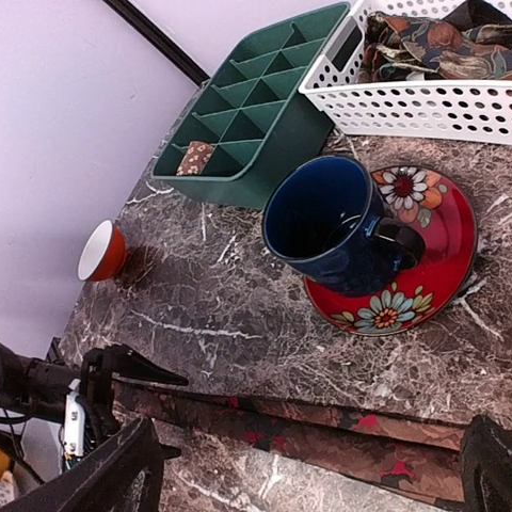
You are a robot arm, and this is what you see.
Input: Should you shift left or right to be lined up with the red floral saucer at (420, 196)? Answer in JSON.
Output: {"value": "right"}
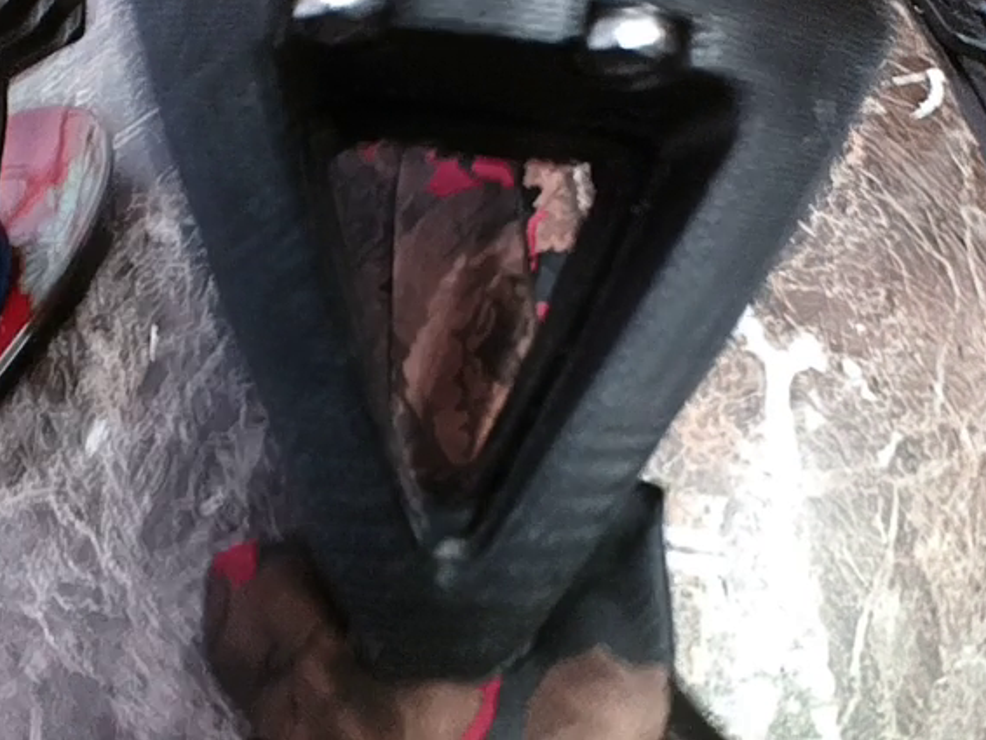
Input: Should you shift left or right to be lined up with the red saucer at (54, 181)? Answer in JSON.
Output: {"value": "left"}
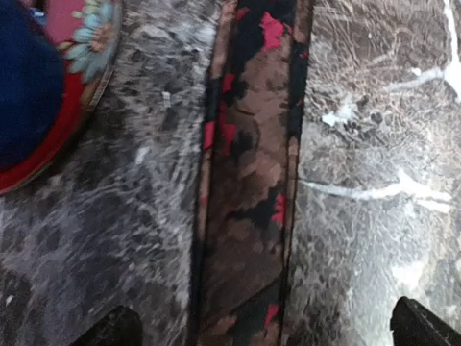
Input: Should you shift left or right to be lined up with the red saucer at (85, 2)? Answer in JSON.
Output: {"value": "left"}
